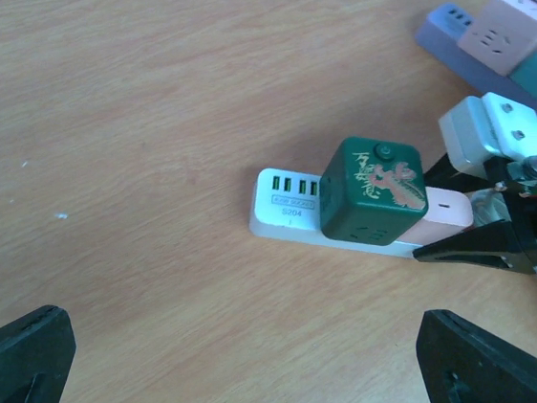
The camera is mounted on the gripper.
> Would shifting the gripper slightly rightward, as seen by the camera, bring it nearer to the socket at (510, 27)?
yes
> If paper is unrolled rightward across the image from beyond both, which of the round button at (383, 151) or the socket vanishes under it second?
the socket
